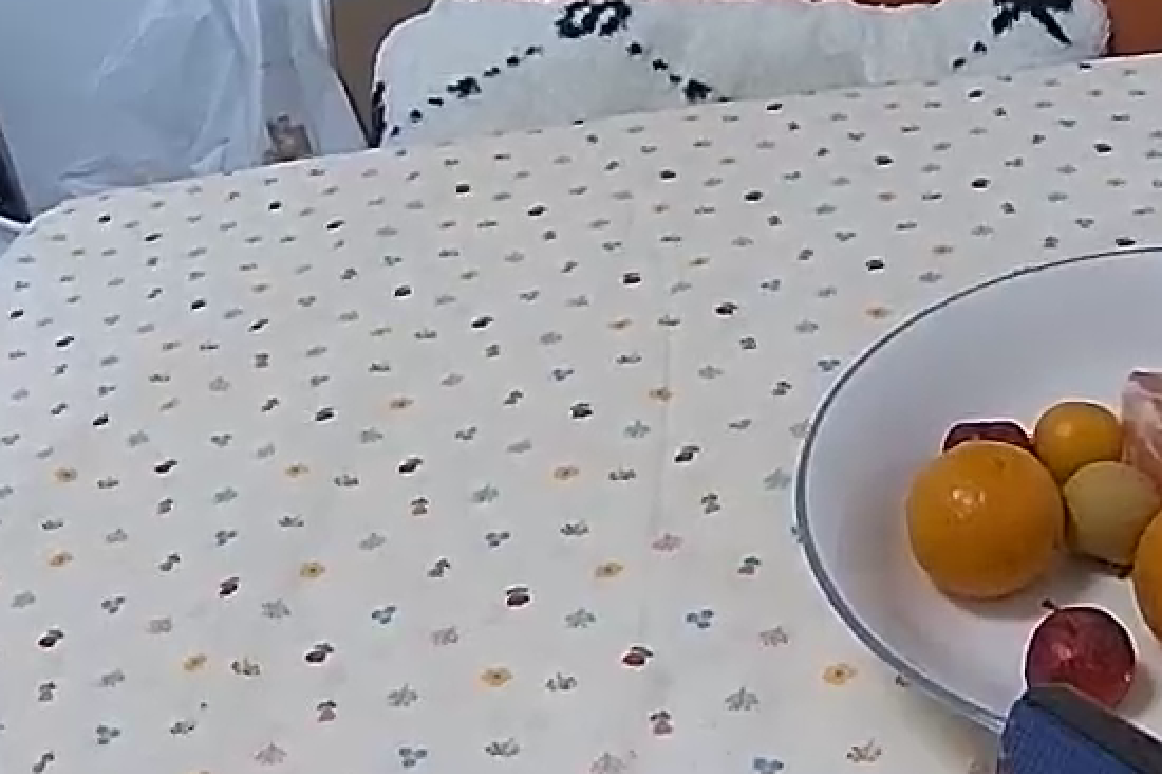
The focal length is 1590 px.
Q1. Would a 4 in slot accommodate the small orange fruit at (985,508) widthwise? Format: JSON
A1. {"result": true}

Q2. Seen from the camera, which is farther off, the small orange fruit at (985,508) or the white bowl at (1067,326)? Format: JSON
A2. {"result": "white bowl"}

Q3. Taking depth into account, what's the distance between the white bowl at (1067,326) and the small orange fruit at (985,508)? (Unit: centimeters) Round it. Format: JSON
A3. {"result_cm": 10}

